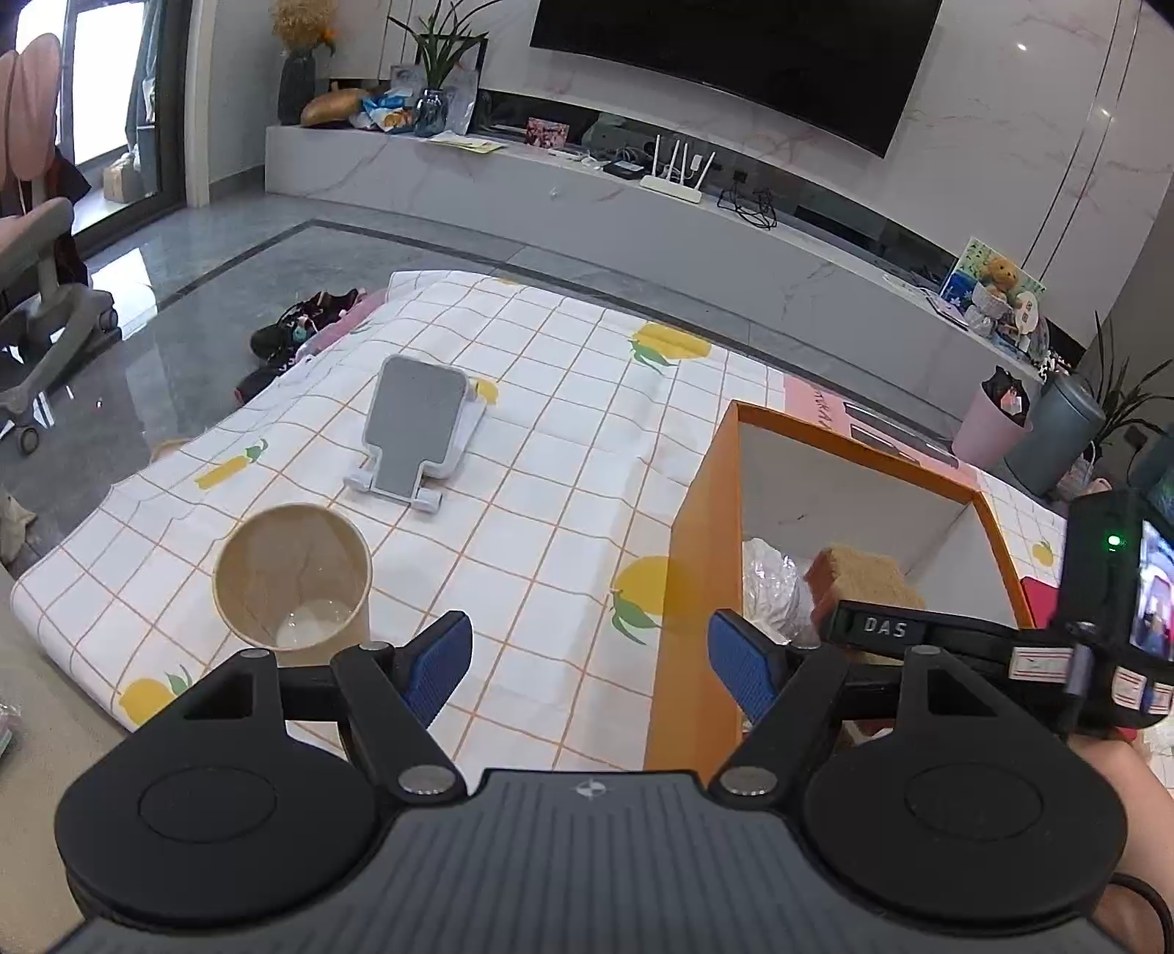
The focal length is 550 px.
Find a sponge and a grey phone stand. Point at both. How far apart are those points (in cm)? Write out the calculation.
Sponge: at (866, 580), depth ≈ 27.7 cm
Grey phone stand: at (423, 434), depth ≈ 34.4 cm
Difference across the image ≈ 27.8 cm
Depth difference = 34.4 - 27.7 = 6.7 cm
Total distance = √(difference across the image² + depth difference²) = √(27.8² + 6.7²) = 28.6 cm
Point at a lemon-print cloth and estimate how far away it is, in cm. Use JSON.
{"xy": [558, 412], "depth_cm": 44.9}
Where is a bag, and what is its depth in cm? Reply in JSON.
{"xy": [767, 588], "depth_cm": 29.2}
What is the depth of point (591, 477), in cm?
40.4
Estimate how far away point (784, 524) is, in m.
0.374
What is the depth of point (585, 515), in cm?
37.7
